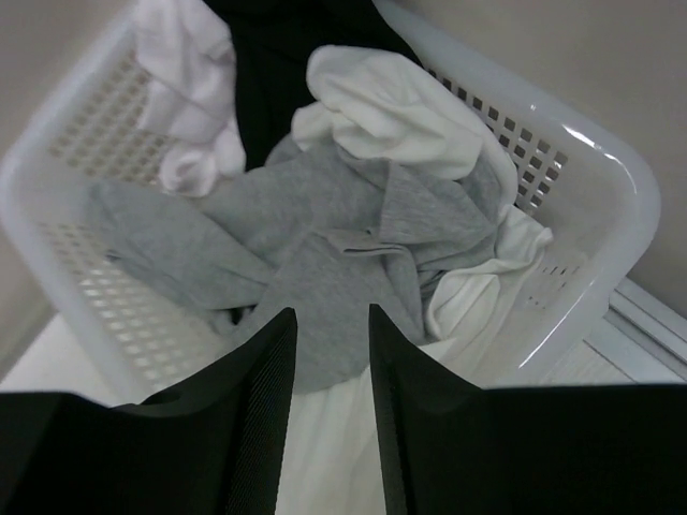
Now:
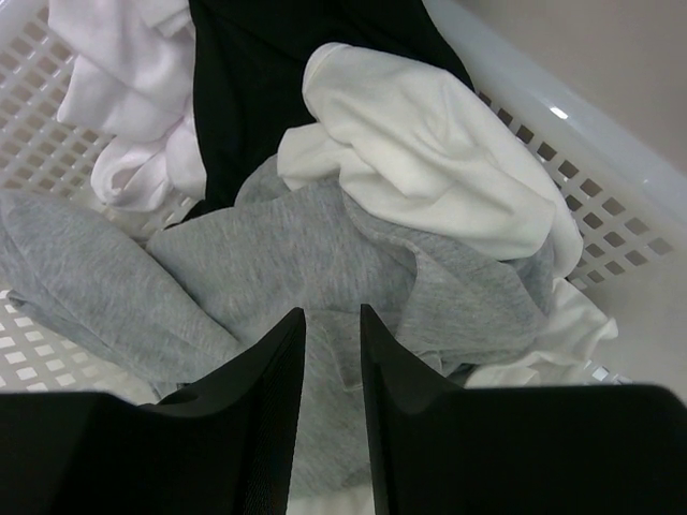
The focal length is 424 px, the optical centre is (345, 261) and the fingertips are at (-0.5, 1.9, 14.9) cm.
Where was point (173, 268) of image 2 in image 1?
[221, 220]
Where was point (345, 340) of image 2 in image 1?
[344, 249]
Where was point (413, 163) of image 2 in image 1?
[380, 115]
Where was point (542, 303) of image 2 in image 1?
[487, 213]
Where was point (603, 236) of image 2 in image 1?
[529, 162]
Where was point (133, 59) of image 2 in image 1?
[191, 79]
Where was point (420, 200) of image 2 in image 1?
[389, 142]
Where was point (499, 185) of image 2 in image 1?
[437, 122]
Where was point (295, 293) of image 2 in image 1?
[308, 224]
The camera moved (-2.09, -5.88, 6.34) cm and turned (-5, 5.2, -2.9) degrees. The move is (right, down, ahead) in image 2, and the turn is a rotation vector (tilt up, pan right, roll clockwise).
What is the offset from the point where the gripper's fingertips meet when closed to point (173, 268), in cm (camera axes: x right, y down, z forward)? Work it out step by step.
In image 1: (221, 220)
Lens distortion: small
With the camera's turn undone = (221, 220) rotated by (5, -5.2, 2.9) degrees = (179, 173)
Parallax in y = 173 - 268 = -95 px
Pixels from centre = 173 - 261 = -88 px
Depth = (focal length * move down - pixels from centre * move ahead) / parallax = (424 * (-5.88) - (-88) * 6.34) / (-95) = (-2493.12 - (-557.92)) / (-95) = -1935.2 / (-95) = 20.4 cm
Right of the camera = (x - centre x) * depth / focal length = (173 - 345) * 20.4 / 424 = -8.3 cm
Down from the camera = (y - centre y) * depth / focal length = (268 - 261) * 20.4 / 424 = 0.3 cm
From the fingertips = (right, down, depth) - fingertips = (-8.3, 0.3, 20.4) - (-0.5, 1.9, 14.9) = (-7.8, -1.6, 5.5) cm
Between the fingers? no
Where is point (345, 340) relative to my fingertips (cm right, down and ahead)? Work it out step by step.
In image 1: (344, 249)
Lens distortion: small
With the camera's turn undone = (344, 249) rotated by (5, -5.2, 2.9) degrees = (307, 211)
Parallax in y = 211 - 340 = -129 px
Pixels from centre = 211 - 261 = -50 px
Depth = (focal length * move down - pixels from centre * move ahead) / parallax = (424 * (-5.88) - (-50) * 6.34) / (-129) = (-2493.12 - (-317)) / (-129) = -2176.12 / (-129) = 16.9 cm
Right of the camera = (x - centre x) * depth / focal length = (345 - 345) * 16.9 / 424 = 0.0 cm
Down from the camera = (y - centre y) * depth / focal length = (340 - 261) * 16.9 / 424 = 3.1 cm
From the fingertips = (right, down, depth) - fingertips = (0.0, 3.1, 16.9) - (-0.5, 1.9, 14.9) = (0.5, 1.2, 2.0) cm
Between the fingers? no
